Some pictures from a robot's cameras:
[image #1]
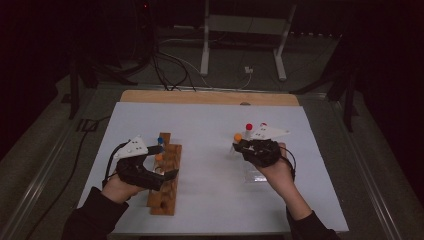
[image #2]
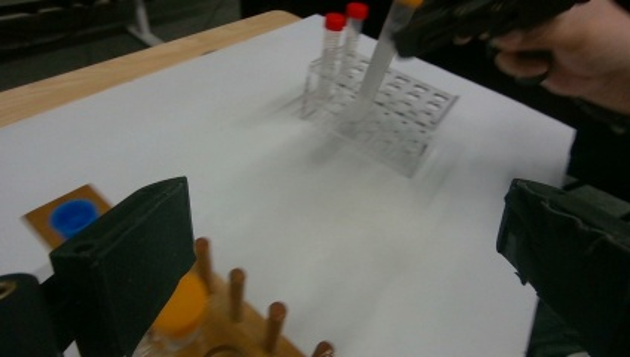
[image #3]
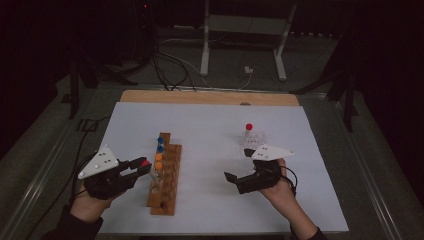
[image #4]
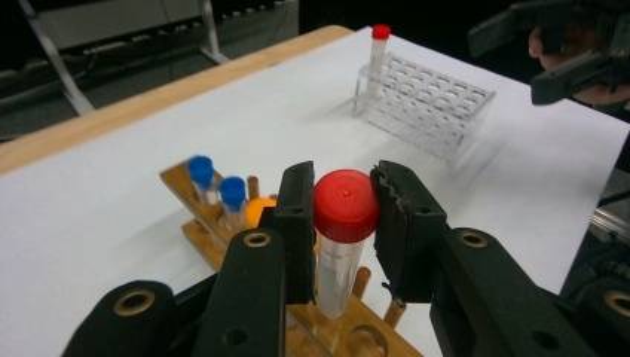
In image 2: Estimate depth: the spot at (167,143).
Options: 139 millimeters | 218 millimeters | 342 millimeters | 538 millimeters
342 millimeters
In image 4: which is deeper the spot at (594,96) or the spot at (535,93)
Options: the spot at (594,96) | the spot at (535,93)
the spot at (594,96)
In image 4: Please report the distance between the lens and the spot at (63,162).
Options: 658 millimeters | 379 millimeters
379 millimeters
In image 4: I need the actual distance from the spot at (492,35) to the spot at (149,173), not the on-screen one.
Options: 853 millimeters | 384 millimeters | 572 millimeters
384 millimeters
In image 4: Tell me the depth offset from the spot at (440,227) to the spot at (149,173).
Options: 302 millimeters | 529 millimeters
302 millimeters
